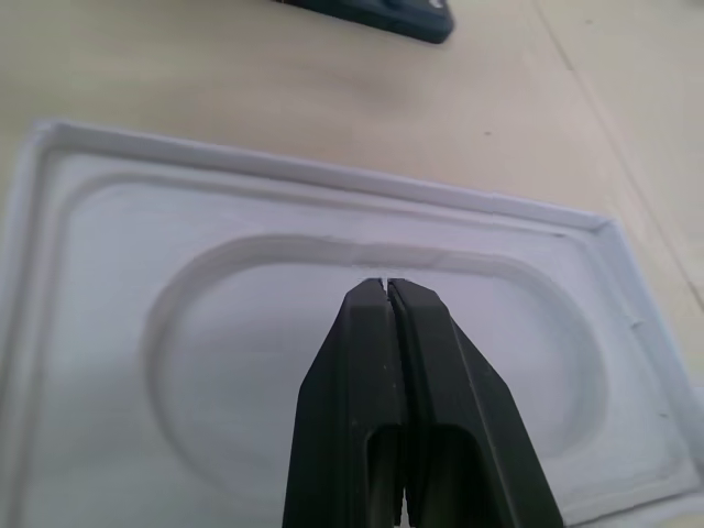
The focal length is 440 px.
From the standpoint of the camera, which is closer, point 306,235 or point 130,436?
point 130,436

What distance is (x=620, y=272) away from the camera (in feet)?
0.548

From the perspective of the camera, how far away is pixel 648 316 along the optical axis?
0.521 feet

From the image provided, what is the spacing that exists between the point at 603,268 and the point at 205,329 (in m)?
0.150

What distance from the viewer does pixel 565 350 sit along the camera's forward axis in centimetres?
14.5

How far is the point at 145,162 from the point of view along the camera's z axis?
4.65 inches

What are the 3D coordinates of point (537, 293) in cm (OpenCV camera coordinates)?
(6.8, 1.1, 15.6)

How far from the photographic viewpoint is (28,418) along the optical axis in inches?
3.25

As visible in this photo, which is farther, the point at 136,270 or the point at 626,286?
the point at 626,286

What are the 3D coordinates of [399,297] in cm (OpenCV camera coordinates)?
(1.0, 0.7, 8.1)

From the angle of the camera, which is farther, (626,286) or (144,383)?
(626,286)

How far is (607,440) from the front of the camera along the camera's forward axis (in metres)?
0.132

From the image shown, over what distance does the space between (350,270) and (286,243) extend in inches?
0.78

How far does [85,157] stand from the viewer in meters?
0.111

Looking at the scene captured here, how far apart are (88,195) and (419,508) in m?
0.102

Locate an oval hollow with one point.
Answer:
[276,331]

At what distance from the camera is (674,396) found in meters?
0.147
